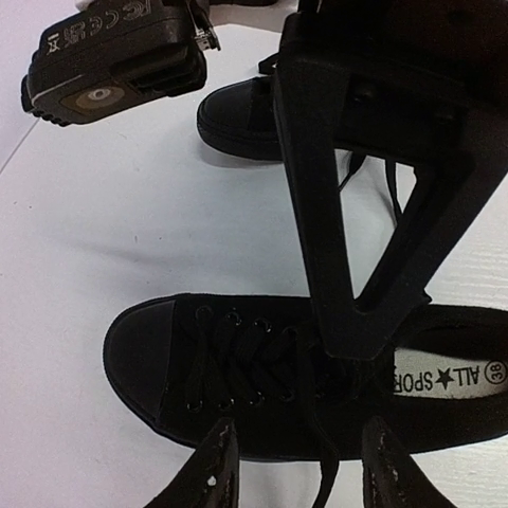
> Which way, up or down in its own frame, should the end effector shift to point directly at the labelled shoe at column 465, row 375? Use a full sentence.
In the tool frame, the vertical direction toward the labelled shoe at column 465, row 375 is down.
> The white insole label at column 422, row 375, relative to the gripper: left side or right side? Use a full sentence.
To bring the tool in line with the white insole label at column 422, row 375, nudge it right.
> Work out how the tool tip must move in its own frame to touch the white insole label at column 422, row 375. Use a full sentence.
In the end effector's own frame, reaching the white insole label at column 422, row 375 takes a move of 5.9 centimeters right, 4.4 centimeters down and 6.2 centimeters forward.
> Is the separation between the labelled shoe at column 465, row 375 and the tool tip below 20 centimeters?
Yes
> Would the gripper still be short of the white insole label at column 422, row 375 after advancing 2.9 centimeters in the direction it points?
Yes
